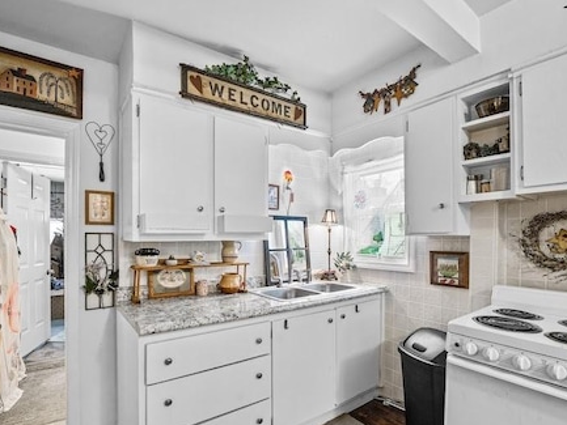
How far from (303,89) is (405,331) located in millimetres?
2231

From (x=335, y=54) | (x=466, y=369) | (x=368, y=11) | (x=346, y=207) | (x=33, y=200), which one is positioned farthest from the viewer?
(x=33, y=200)

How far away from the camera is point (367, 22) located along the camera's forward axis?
2197 mm

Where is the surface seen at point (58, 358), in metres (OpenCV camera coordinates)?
(-2.53, 1.65, 3.49)

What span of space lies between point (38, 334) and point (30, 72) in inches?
130

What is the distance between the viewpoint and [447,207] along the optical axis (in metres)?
2.26

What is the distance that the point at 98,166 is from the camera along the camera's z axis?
87.8 inches

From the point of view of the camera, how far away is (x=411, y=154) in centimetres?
248

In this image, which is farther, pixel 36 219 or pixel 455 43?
pixel 36 219

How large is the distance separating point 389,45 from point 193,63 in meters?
1.37

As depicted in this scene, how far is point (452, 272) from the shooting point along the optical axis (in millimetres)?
2419

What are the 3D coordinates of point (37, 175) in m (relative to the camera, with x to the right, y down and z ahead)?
(-3.05, -0.44, 4.02)

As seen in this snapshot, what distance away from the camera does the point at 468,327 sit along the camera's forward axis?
1593 mm

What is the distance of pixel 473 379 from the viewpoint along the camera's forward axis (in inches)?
60.9

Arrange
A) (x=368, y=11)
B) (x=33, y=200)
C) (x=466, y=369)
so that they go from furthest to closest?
(x=33, y=200) → (x=368, y=11) → (x=466, y=369)

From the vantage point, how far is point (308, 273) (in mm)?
3039

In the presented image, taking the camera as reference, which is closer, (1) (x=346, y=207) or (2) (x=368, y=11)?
(2) (x=368, y=11)

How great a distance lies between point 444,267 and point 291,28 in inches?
76.8

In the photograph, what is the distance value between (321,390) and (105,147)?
227 centimetres

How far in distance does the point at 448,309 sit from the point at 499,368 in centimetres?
97

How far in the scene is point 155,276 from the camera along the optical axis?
89.1 inches

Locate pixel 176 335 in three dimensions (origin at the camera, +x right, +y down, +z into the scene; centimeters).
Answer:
(-56, 65, 167)
